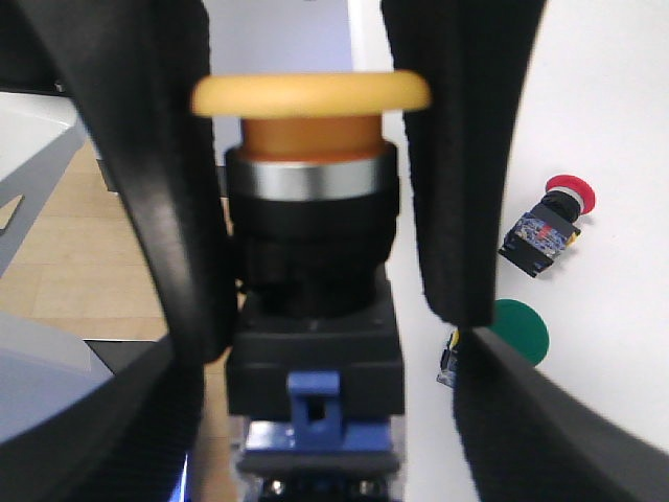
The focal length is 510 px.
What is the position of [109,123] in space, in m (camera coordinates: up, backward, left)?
(0.016, -0.070, 0.030)

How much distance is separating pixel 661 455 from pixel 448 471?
268 mm

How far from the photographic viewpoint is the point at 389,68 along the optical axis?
0.486 m

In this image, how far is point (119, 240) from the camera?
120.0cm

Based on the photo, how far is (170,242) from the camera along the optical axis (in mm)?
74

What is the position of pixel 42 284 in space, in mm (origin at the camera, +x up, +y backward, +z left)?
(-100, -1122, 624)

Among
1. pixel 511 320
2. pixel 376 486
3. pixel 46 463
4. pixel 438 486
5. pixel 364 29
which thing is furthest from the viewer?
pixel 364 29

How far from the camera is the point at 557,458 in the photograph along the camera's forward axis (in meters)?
0.070

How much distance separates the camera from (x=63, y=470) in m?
0.062

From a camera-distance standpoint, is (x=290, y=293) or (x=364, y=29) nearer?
(x=290, y=293)

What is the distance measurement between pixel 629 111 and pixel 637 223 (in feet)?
0.425

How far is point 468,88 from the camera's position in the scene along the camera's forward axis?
7.1 centimetres

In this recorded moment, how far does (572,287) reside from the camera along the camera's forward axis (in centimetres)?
38.8

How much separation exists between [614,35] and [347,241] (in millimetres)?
595

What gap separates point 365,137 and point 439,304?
0.102 feet

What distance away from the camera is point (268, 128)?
76 mm

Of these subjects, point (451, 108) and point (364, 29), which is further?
point (364, 29)

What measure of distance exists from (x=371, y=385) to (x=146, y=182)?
0.045 meters

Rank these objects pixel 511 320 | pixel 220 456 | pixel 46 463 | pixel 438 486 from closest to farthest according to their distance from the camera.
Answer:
pixel 46 463, pixel 511 320, pixel 438 486, pixel 220 456

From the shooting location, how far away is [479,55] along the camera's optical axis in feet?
0.230

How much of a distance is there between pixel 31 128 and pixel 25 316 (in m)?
0.880

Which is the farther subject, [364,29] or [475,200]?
[364,29]

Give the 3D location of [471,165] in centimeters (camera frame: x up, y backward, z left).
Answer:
(1.1, -7.5, -2.0)
